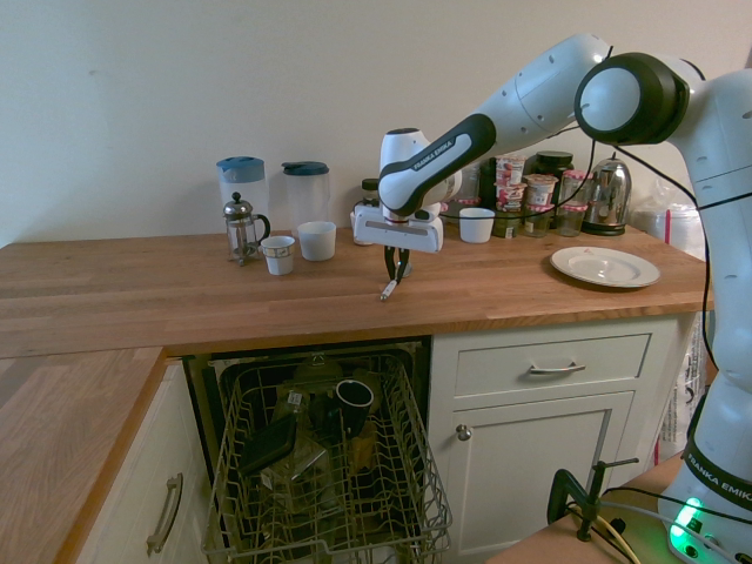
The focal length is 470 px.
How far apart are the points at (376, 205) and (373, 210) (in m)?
0.015
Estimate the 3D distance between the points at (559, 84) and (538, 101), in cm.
3.6
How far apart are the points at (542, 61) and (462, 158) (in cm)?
17.1
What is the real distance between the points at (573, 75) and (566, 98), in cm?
3.0
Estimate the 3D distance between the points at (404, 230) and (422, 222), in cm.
5.3
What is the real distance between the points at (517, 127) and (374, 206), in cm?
40.2
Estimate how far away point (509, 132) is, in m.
0.713
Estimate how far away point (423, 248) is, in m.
1.030
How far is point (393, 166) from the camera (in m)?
0.840
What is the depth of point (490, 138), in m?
0.717
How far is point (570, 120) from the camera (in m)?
0.681
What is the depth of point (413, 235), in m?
1.024
